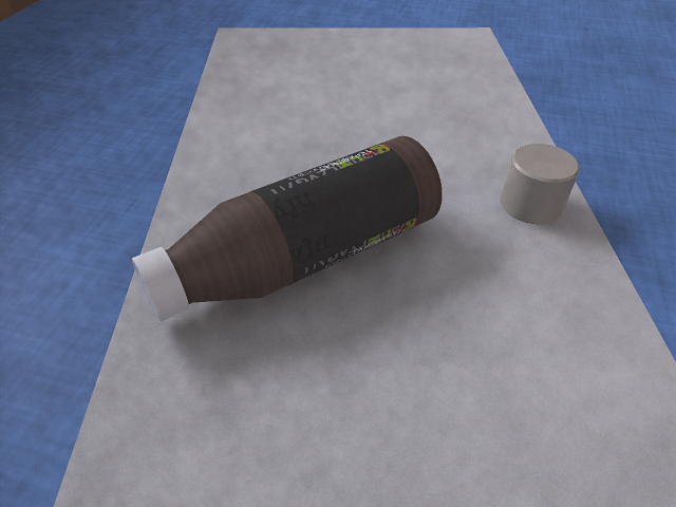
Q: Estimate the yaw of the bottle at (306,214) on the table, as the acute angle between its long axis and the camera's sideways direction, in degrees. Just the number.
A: 33
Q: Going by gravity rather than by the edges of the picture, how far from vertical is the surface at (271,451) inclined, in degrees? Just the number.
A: 90
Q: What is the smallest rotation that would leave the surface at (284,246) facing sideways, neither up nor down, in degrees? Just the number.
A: 32
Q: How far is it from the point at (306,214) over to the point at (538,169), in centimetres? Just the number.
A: 13.1
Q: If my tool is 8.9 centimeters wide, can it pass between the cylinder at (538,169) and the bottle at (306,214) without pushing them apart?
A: No.
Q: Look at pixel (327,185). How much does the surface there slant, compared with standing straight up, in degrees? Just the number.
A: 77
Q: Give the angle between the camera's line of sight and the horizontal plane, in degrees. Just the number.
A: 45
